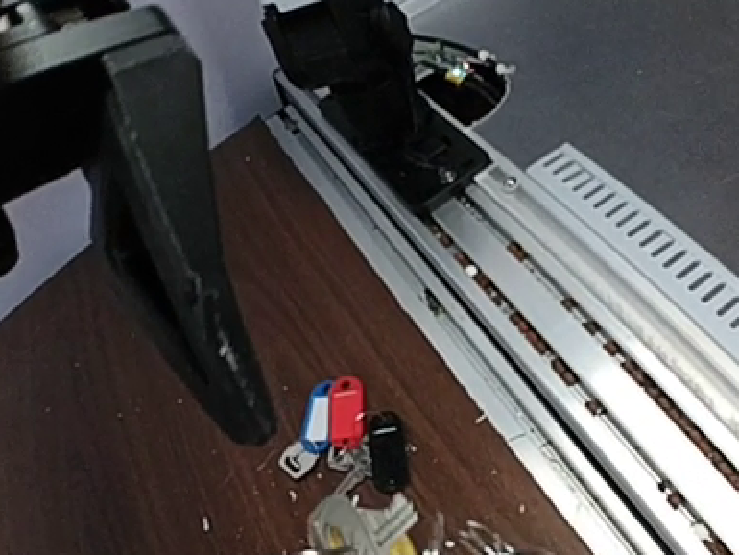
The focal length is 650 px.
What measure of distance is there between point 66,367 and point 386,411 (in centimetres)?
32.4

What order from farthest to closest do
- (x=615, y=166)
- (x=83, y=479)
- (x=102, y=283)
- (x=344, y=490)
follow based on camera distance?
1. (x=102, y=283)
2. (x=83, y=479)
3. (x=615, y=166)
4. (x=344, y=490)

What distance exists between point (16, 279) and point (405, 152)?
451mm

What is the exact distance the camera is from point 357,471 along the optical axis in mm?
356

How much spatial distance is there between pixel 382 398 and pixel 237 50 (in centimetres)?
40.2

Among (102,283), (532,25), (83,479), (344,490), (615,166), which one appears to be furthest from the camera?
(102,283)

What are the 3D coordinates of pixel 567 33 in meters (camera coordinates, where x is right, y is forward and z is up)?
(0.169, 0.519, 0.215)

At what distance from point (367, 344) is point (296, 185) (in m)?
0.189

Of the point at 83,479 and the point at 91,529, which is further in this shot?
the point at 83,479

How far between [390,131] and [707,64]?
253 millimetres

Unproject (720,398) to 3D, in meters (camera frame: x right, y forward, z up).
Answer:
(0.179, 0.292, -0.061)

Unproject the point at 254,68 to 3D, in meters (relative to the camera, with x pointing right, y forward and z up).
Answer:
(-0.119, 0.629, 0.212)

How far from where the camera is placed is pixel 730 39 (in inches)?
17.26

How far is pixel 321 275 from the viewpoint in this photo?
464mm

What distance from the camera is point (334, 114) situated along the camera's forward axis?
0.569 meters

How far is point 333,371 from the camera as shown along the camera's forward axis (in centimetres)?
40.9

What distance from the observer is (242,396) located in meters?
0.118

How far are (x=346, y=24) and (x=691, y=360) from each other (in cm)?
29.1

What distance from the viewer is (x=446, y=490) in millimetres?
330

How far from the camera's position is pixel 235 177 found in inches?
23.21

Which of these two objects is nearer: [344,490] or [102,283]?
[344,490]

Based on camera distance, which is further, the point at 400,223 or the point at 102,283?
the point at 102,283

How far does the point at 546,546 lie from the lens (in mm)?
291
